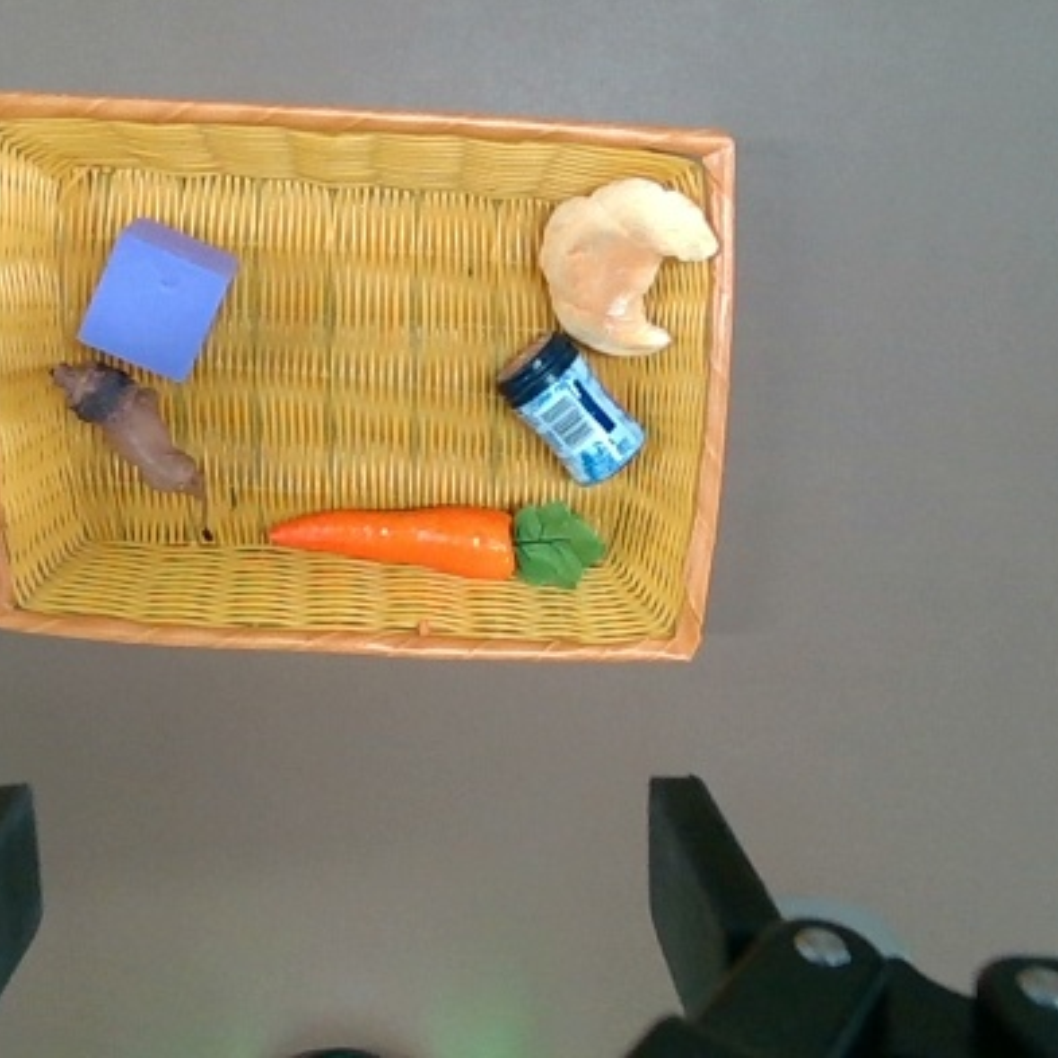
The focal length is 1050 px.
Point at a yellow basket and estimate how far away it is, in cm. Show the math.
Position in the image: (383, 230)
Opposite edges: (320, 649), (345, 111)
Size in the image = √((345 - 320)² + (649 - 111)²) = 539 px
Actual size ≈ 28.5 cm
Depth = focal length × actual size / size in the image = 1050 × 28.5 / 539 = 55.5 cm
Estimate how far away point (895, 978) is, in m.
0.10
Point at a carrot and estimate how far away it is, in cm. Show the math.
Position in the image: (453, 539)
Opposite edges: (299, 517), (513, 547)
Size in the image = √((513 - 299)² + (547 - 517)²) = 216 px
Actual size ≈ 12.5 cm
Depth = focal length × actual size / size in the image = 1050 × 12.5 / 216 = 60.8 cm
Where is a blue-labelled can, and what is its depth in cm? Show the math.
Position in the image: (550, 383)
Opposite edges: (523, 352), (621, 467)
Size in the image = √((621 - 523)² + (467 - 352)²) = 151 px
Actual size ≈ 8.2 cm
Depth = focal length × actual size / size in the image = 1050 × 8.2 / 151 = 57.0 cm
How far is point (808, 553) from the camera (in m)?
0.63
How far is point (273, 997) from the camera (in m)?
0.68
